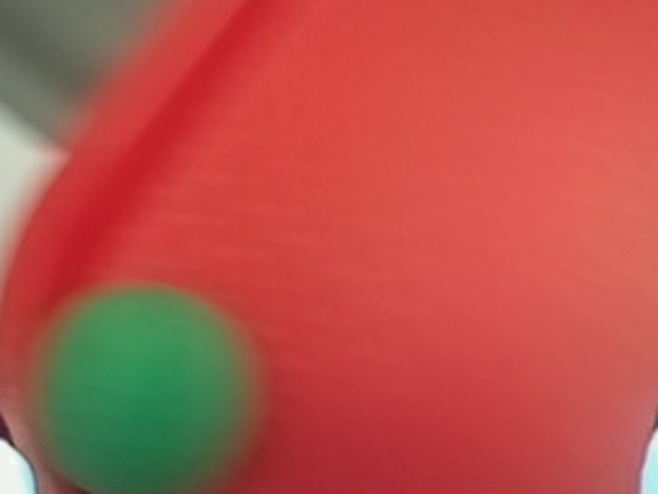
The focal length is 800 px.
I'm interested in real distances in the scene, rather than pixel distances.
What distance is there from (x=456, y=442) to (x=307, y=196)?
0.067 m

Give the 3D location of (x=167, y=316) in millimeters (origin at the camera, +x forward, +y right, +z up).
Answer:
(170, -34, -15)

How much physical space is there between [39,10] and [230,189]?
0.280 feet

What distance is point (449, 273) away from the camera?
0.191 m

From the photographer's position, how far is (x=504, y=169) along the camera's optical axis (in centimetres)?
19.2

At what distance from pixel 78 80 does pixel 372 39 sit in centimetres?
8.5

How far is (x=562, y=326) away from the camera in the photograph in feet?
0.610

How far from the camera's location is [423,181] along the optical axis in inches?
7.62

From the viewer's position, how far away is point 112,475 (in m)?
0.168

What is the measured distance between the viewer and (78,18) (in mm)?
222

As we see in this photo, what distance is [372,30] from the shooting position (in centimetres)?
20.0

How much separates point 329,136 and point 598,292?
73 millimetres

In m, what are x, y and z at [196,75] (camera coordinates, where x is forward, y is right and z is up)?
(0.195, -0.033, 0.042)

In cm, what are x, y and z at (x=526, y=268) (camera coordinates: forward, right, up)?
(18.9, 4.6, -0.5)

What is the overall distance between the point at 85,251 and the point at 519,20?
122 mm

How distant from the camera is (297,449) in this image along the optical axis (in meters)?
0.189

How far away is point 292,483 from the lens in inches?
7.41

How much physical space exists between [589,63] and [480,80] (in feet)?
0.087
